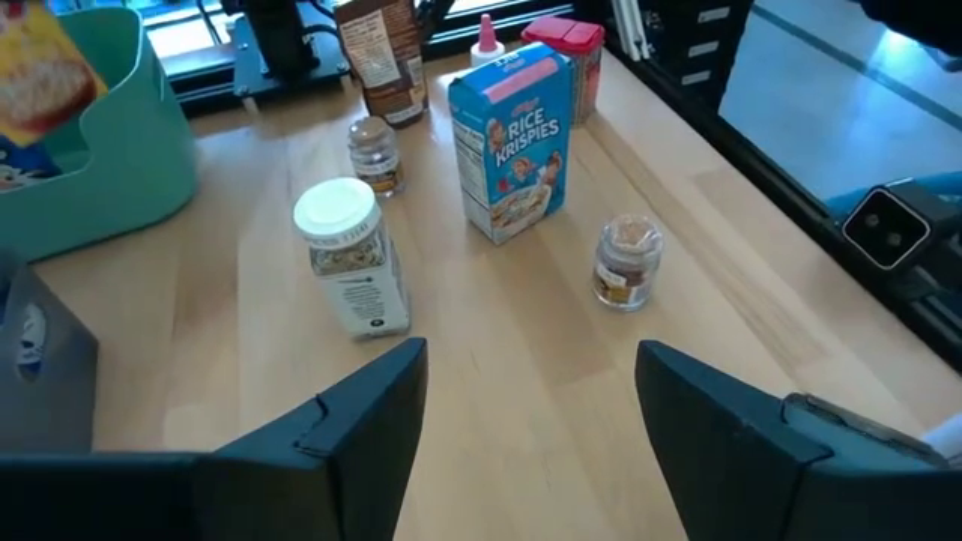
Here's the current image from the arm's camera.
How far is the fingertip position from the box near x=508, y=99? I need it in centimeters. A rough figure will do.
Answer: 23 centimeters
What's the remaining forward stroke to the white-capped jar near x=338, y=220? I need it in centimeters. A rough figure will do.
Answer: 15 centimeters
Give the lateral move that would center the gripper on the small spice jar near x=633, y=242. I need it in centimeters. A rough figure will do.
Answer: 8 centimeters right
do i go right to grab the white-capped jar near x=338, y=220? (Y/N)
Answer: N
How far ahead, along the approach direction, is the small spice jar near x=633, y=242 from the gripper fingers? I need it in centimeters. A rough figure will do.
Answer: 19 centimeters
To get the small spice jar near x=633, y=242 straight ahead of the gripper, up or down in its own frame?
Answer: down
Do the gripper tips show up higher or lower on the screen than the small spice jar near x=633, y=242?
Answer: lower
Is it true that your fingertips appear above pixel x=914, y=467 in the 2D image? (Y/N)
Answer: Y
